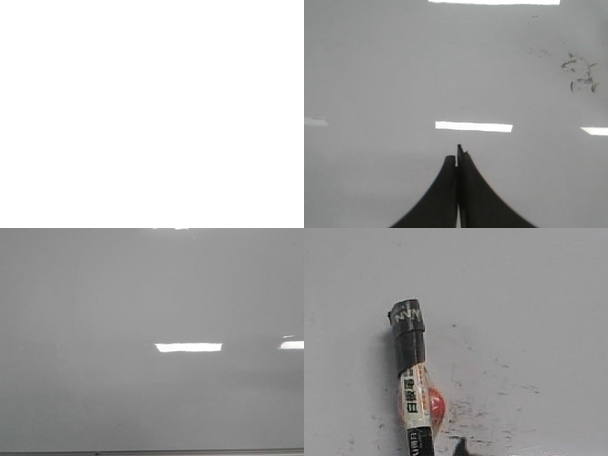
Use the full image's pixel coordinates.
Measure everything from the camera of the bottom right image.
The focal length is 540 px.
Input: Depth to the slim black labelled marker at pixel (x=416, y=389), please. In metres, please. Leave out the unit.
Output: 0.321
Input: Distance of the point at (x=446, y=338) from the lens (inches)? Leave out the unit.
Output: 14.1
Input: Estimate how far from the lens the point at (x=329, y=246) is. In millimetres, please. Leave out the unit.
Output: 378
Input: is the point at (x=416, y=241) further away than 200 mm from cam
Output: Yes
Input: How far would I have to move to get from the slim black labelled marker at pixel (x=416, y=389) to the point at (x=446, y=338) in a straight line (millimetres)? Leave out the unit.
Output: 50
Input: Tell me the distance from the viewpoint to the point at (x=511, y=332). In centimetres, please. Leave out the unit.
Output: 35.7
